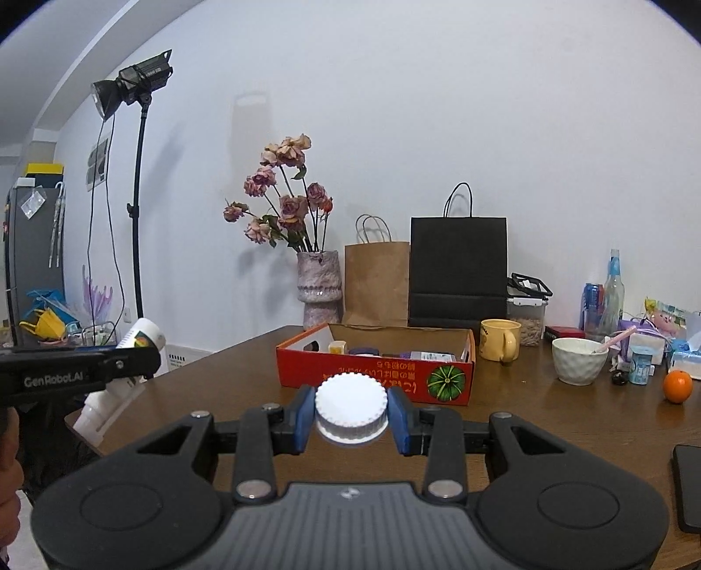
Which is further into the scene, the spot at pixel 73,297 or the spot at pixel 107,115? Answer in a sentence.
Between the spot at pixel 73,297 and the spot at pixel 107,115, the more distant from the lens is the spot at pixel 73,297.
how far the spot at pixel 128,255 from the spot at pixel 107,115
Answer in a sentence.
A string stretched from the spot at pixel 128,255 to the spot at pixel 107,115 would measure 0.90 m.
What is the depth value of the spot at pixel 359,447? Answer in a sentence.
The spot at pixel 359,447 lies at roughly 0.37 m from the camera.
the depth at the spot at pixel 146,257? Answer in a sentence.
Seen from the camera, the spot at pixel 146,257 lies at a depth of 1.40 m.
Please identify which of the spot at pixel 237,196 and the spot at pixel 128,255 is nearest the camera. Answer in a sentence.
Checking the spot at pixel 237,196 against the spot at pixel 128,255, the one with less depth is the spot at pixel 237,196.
